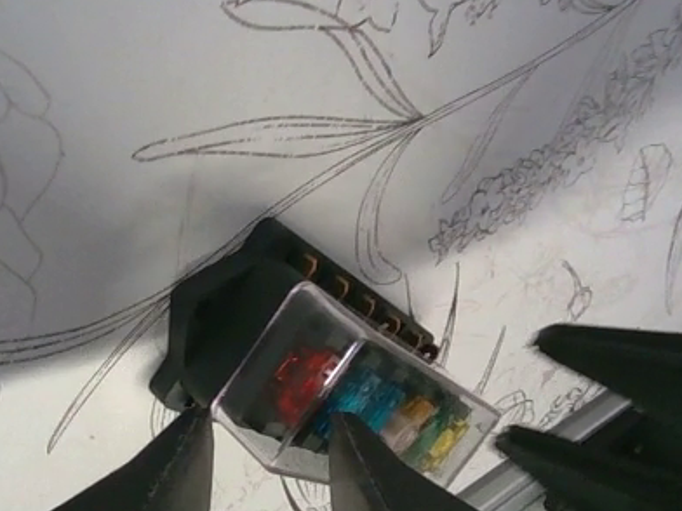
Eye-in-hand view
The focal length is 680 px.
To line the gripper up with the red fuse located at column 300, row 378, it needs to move 1.2 cm right.
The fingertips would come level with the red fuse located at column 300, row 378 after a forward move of 0.8 cm.
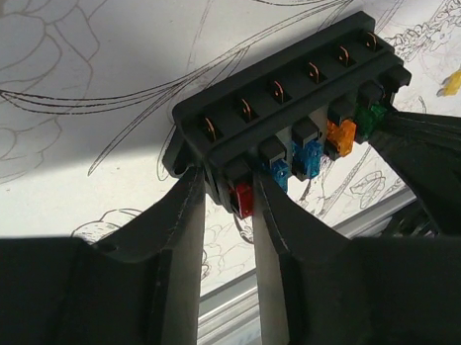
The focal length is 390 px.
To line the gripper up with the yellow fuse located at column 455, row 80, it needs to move 16.3 cm right.
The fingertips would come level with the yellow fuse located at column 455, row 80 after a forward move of 11.7 cm.
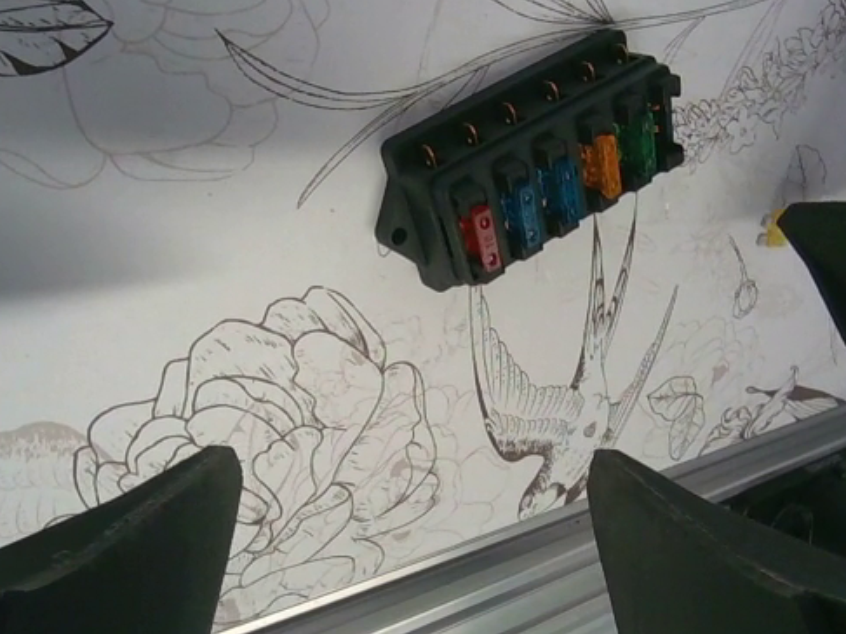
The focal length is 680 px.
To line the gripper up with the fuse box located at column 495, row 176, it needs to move 2.8 cm right.
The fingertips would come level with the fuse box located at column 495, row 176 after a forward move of 8.6 cm.
